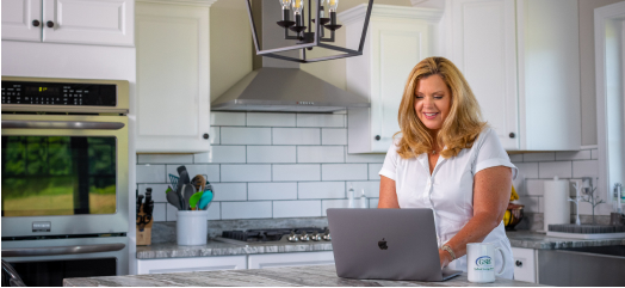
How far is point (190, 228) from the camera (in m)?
3.27
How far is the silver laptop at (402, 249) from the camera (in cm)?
162.9
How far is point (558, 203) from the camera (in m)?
3.62
